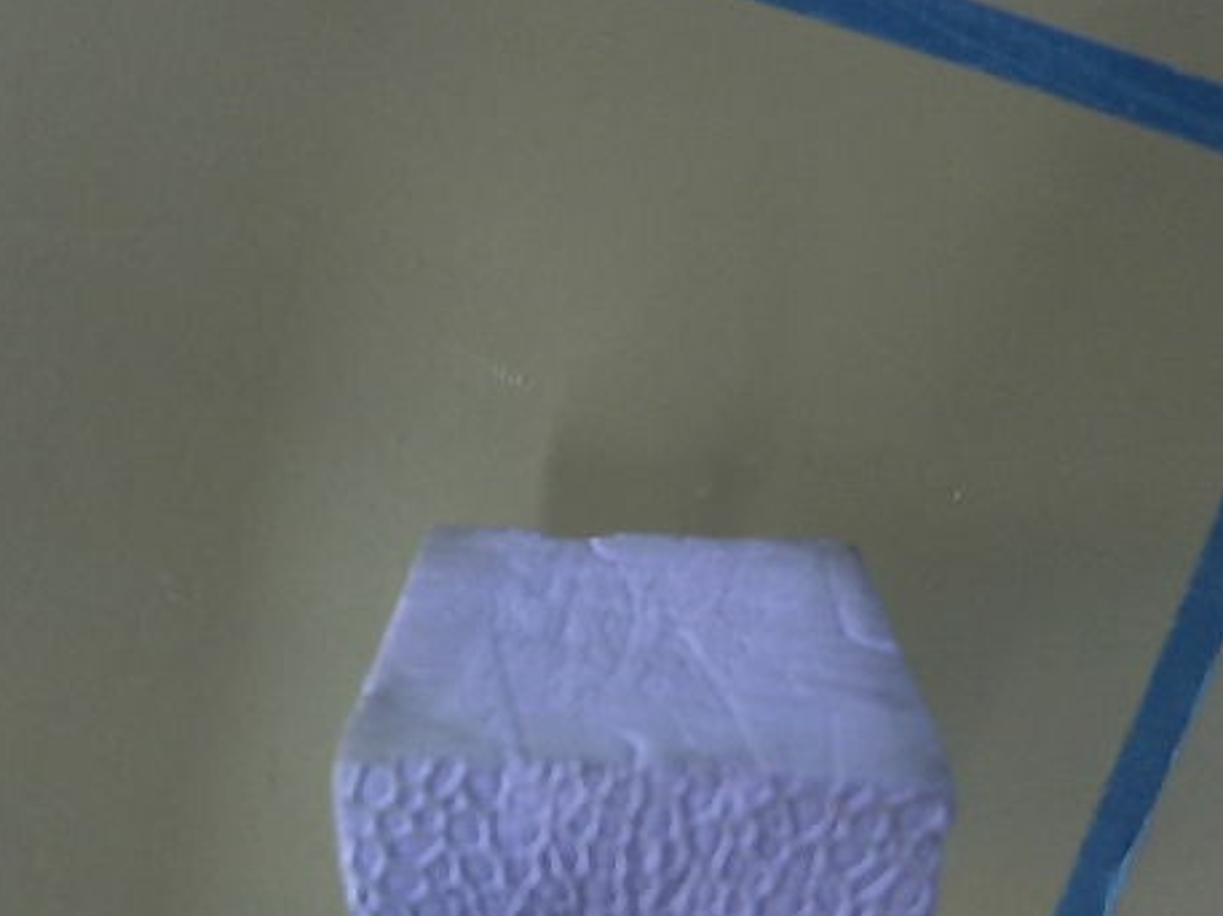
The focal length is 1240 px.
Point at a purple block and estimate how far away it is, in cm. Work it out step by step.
Pixel: (646, 794)
Endpoints: (341, 849), (940, 849)
Size in pixels = 940 - 341 = 599 px
True size: about 5.9 cm
Depth = focal length * true size / size in pixels = 1240 * 5.9 / 599 = 12.2 cm
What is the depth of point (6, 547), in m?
0.21
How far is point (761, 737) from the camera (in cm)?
12.5
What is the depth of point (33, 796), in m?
0.22
